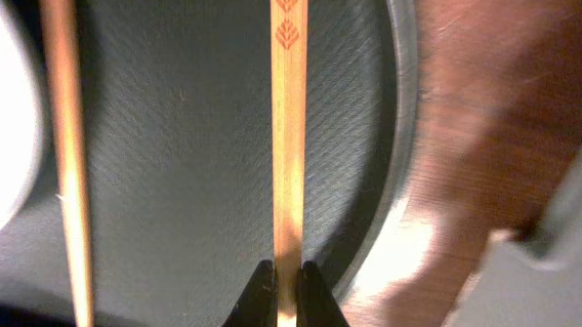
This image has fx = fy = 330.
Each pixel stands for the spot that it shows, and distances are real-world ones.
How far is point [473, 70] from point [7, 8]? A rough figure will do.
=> around 218mm
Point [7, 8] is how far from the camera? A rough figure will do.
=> around 142mm
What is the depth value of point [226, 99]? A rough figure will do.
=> around 162mm
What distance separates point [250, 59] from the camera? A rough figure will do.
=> around 155mm
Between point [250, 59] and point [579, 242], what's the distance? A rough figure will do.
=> around 171mm
